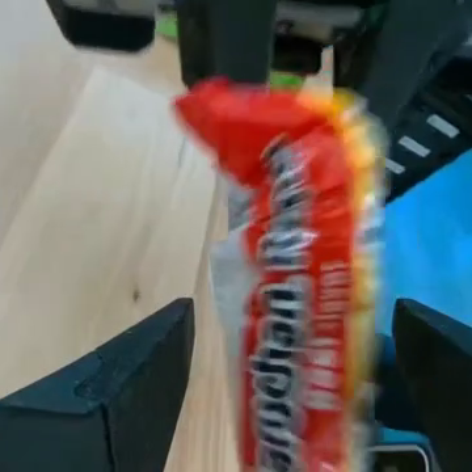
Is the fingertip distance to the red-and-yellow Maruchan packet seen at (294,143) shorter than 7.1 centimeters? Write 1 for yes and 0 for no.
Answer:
1
